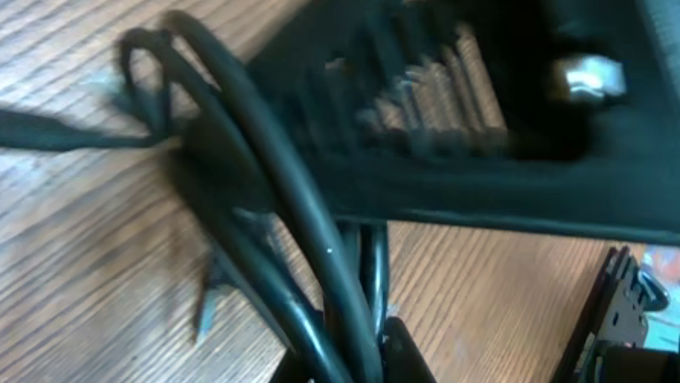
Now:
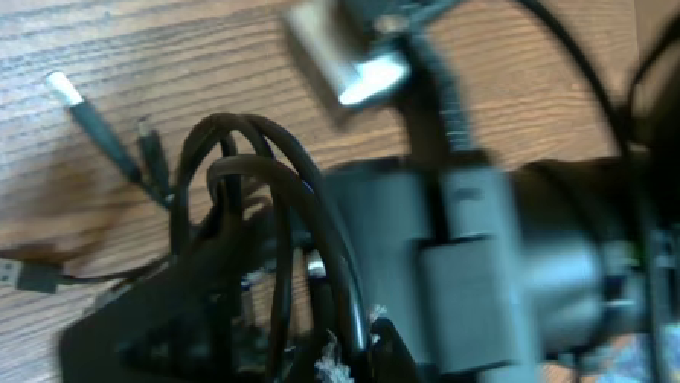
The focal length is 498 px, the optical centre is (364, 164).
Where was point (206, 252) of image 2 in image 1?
moved
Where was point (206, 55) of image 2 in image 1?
[11, 35]
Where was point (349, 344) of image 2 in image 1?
on the gripper
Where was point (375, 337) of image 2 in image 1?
on the gripper
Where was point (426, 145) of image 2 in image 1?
moved
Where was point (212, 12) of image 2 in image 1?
out of view
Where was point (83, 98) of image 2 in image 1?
out of view
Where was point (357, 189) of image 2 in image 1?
moved
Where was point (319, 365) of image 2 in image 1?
on the gripper
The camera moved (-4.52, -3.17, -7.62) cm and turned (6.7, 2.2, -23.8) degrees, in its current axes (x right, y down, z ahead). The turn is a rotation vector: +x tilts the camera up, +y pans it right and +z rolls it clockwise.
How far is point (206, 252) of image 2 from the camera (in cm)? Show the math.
Same point in image 1: it moved, so can't triangulate
Depth ≈ 11.7 cm
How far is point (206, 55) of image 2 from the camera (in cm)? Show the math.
Same point in image 1: (11, 35)
Lens distortion: small
Without the rotation = (11, 35) rotated by (-6.7, -2.2, 23.8) degrees = (67, -41)
Disparity in x = 67 - 206 = -139 px
Pixels from centre = 67 - 364 = -297 px
Depth = (focal length · move right - pixels from centre · move ahead) / disparity = (498 · (-4.52) - (-297) · (-7.62)) / (-139) = (-2250.96 - 2263.14) / (-139) = -4514.1 / (-139) = 32.5 cm
